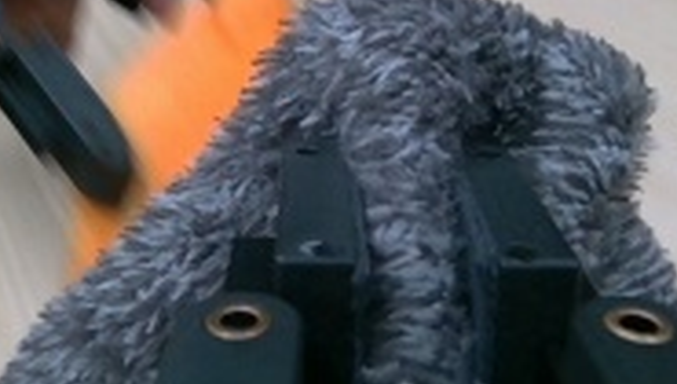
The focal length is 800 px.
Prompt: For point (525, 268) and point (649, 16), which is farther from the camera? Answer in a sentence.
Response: Between point (525, 268) and point (649, 16), the one lying at greater depth is point (649, 16).

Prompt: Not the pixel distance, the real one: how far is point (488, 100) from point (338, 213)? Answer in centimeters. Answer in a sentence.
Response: The actual distance between point (488, 100) and point (338, 213) is close to 3 centimetres.

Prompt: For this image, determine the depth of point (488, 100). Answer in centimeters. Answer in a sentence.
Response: The camera is separated from point (488, 100) by 10 centimetres.

